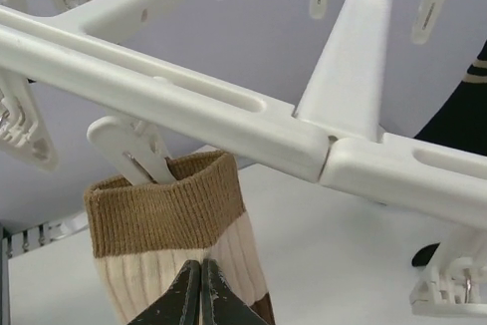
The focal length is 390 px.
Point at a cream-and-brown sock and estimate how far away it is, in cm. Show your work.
Position in the image: (147, 227)
Endpoints: (100, 274), (252, 235)
Size in the image = √((252 − 100)² + (274 − 235)²) = 157 px
Physical size ≈ 6.4 cm
Distance = focal length × physical size / size in the image = 390 × 6.4 / 157 = 15.9 cm
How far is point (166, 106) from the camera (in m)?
0.116
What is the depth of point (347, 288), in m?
0.529
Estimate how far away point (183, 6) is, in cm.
57.0
